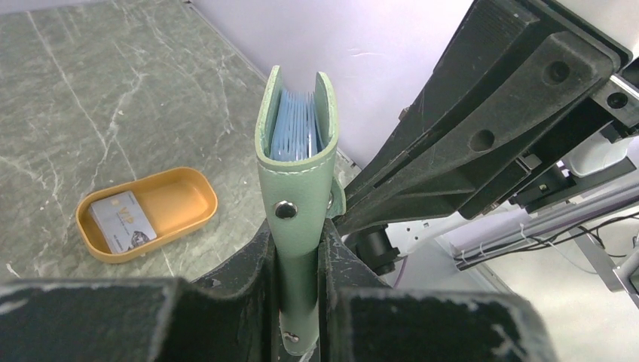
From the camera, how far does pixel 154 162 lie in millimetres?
563

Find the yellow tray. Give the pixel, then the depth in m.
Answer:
(181,202), 0.547 m

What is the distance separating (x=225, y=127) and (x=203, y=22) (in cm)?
33.1

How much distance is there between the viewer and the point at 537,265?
0.96 m

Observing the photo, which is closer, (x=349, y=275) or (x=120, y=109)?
(x=349, y=275)

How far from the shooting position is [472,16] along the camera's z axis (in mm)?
126

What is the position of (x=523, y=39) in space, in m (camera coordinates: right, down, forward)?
(0.075, -0.052, 0.118)

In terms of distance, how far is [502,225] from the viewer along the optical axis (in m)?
0.77

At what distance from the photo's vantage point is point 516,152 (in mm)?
140

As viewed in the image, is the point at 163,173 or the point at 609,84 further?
the point at 163,173

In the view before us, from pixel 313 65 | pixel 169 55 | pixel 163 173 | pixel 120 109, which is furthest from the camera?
pixel 313 65

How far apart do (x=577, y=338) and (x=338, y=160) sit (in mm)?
1008

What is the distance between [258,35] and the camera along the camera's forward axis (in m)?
0.82

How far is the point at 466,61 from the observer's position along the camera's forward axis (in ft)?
0.43

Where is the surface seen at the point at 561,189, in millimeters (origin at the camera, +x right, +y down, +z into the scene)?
(313, 9, 416)

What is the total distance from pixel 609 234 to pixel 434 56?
512 mm

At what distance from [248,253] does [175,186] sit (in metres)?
0.51

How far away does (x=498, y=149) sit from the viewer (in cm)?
14.3
